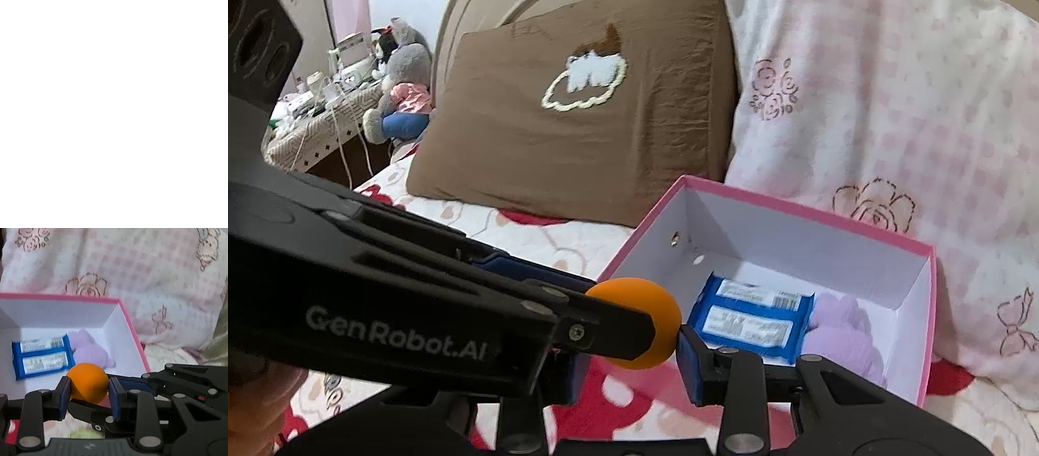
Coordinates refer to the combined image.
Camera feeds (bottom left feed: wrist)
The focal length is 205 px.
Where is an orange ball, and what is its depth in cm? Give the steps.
Location: (87, 381)
Edges: (84, 401), (89, 363)
Apparent size = sqrt((89 - 84)^2 + (401 - 363)^2) = 38 px
Actual size ≈ 3.0 cm
Depth = focal length * actual size / apparent size = 205 * 3.0 / 38 = 16.2 cm
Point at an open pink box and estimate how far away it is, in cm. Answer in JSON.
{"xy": [53, 296], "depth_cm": 38.2}
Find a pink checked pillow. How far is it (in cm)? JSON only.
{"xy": [113, 242], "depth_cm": 38.7}
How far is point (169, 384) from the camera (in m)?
0.170
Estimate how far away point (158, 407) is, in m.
0.087
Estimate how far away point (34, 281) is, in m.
0.387
